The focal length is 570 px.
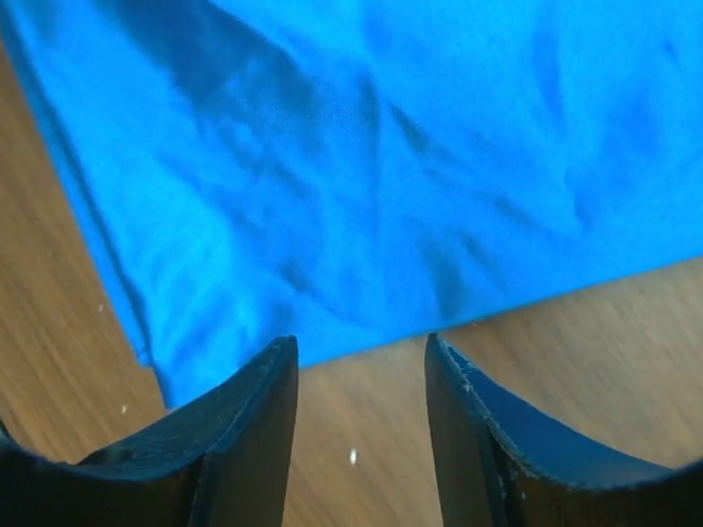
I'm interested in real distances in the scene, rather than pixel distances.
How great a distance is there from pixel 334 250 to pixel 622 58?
0.12 m

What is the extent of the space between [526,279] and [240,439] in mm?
149

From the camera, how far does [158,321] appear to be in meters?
0.25

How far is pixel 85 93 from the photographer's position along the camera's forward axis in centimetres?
24.0

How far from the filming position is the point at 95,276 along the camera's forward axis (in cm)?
25.7

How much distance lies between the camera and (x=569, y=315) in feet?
0.68

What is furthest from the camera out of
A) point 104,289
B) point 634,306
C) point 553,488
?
point 104,289

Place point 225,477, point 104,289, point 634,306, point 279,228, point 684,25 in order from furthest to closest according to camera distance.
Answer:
point 104,289, point 279,228, point 634,306, point 684,25, point 225,477

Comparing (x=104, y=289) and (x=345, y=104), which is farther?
(x=104, y=289)

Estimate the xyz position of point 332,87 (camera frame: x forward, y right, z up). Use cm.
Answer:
(21.3, -0.7, 6.5)

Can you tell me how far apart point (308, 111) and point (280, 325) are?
0.09m

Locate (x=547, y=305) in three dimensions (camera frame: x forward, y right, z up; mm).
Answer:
(208, 73, -15)

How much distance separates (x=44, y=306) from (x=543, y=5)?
0.811ft

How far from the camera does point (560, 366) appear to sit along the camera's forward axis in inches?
8.28

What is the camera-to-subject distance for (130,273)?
0.25 metres

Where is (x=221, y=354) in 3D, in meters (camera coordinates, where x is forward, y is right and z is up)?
(0.243, -0.055, -0.039)

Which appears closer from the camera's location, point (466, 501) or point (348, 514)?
point (466, 501)

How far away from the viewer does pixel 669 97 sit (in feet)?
0.60

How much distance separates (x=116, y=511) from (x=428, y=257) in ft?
0.57

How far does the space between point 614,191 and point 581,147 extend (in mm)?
19

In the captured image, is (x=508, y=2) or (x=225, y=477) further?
(x=508, y=2)

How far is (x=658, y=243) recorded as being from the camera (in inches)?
7.55

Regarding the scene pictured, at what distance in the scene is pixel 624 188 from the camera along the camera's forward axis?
19.1 cm
